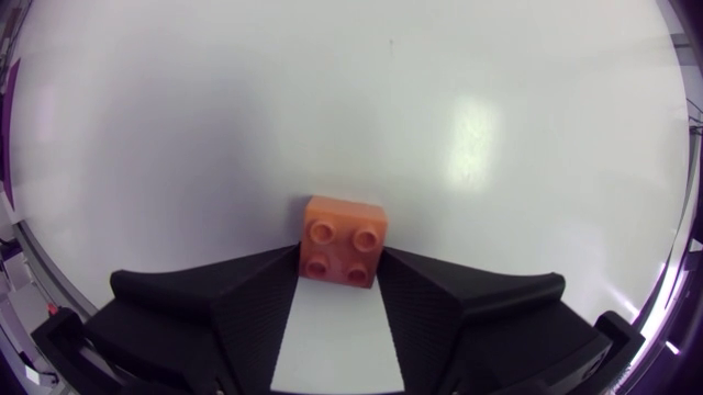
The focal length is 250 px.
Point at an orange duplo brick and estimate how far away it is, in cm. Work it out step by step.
Location: (345, 226)
Opposite edges: (303, 235), (381, 248)
Size in the image = √((381 - 303)² + (248 - 235)²) = 79 px
Real size ≈ 3.7 cm
Distance from the camera = focal length · real size / size in the image = 250 · 3.7 / 79 = 11.7 cm
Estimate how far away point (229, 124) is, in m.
0.10
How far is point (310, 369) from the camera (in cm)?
13.6
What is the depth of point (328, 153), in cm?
10.6
